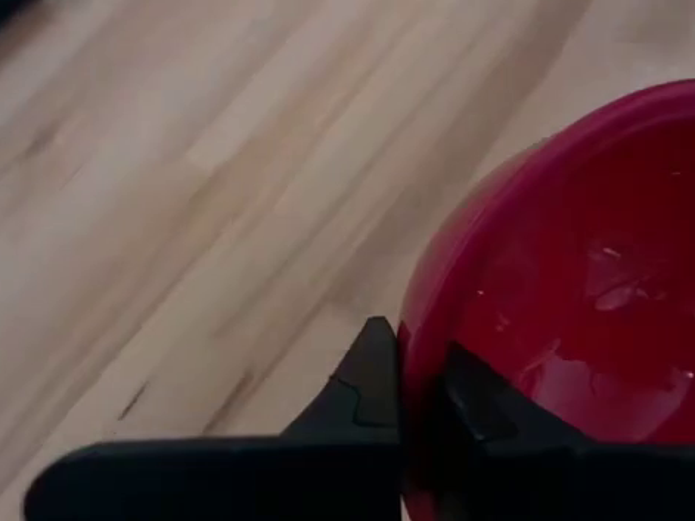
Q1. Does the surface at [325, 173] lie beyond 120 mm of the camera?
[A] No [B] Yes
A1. B

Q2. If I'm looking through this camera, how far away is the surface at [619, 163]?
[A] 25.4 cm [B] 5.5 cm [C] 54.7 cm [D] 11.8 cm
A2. D

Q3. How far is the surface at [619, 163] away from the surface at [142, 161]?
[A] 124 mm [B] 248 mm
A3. B

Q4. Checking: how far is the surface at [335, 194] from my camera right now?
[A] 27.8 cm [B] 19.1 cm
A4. A

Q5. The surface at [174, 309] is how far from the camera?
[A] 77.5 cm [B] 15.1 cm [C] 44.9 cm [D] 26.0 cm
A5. D

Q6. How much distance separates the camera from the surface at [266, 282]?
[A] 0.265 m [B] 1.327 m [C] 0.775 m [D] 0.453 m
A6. A

